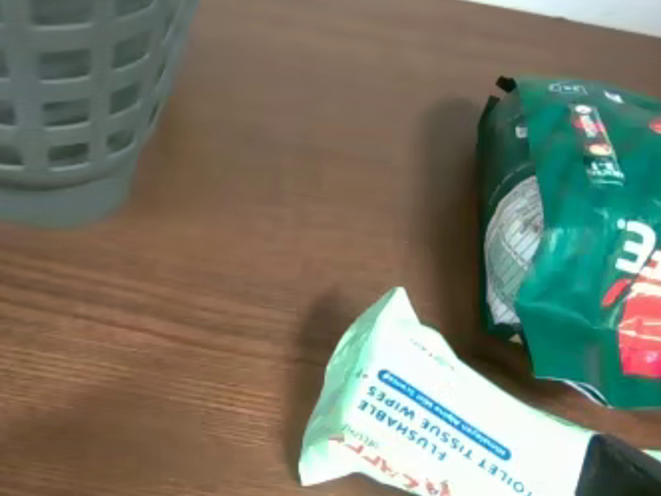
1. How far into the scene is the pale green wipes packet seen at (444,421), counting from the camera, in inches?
I'd say 8.8 in.
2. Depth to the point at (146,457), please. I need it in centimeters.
I'd say 23.3 cm.
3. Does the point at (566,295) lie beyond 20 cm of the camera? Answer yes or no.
Yes
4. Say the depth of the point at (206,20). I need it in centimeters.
Roughly 47.2 cm from the viewpoint.
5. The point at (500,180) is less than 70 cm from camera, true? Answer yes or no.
Yes
